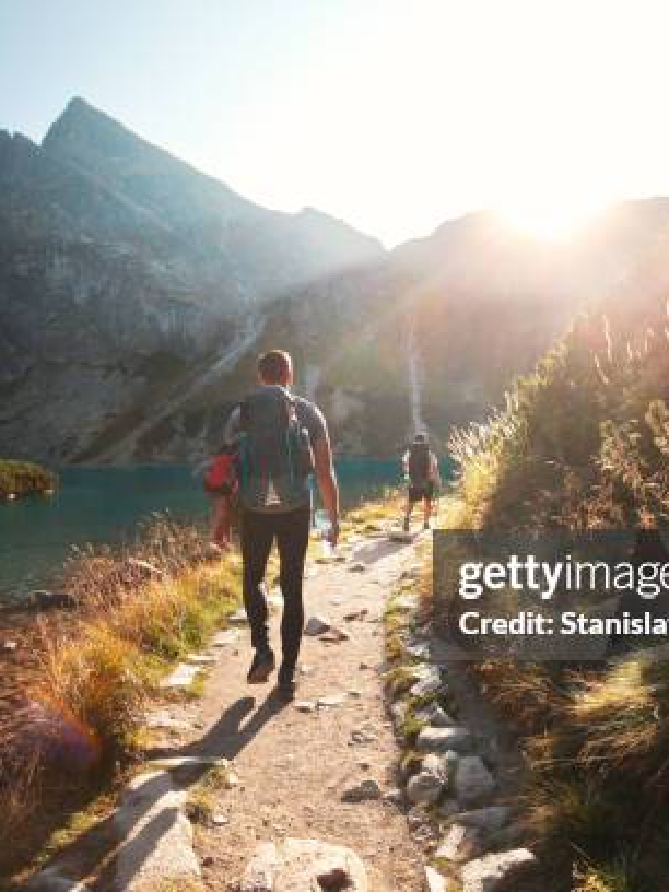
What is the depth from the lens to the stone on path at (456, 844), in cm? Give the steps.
Edge pixels: (437, 843), (478, 843)
Actual span parallel to the image plane ≈ 26.1 cm
Apparent span = 478 − 437 = 41 px
Focal length ≈ 670 px
Distance = focal length × actual span ÷ apparent span = 670 × 26.1 ÷ 41 = 426.5 cm
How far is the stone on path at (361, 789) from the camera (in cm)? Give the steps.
Edge pixels: (340, 796), (381, 789)
Actual span parallel to the image plane ≈ 32.2 cm
Apparent span = √((381 − 340)² + (796 − 789)²) = 42 px
Distance = focal length × actual span ÷ apparent span = 670 × 32.2 ÷ 42 = 513.7 cm
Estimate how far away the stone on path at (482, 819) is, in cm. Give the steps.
Edge pixels: (453, 819), (510, 817)
Actual span parallel to the image plane ≈ 38.1 cm
Apparent span = √((510 − 453)² + (819 − 817)²) = 57 px
Distance = focal length × actual span ÷ apparent span = 670 × 38.1 ÷ 57 = 447.8 cm
